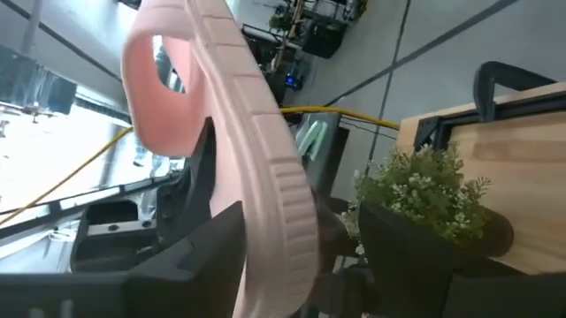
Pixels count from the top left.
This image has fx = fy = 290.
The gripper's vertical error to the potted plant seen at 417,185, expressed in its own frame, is 8.8 cm down.
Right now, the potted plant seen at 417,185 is 26.9 cm from the gripper tips.
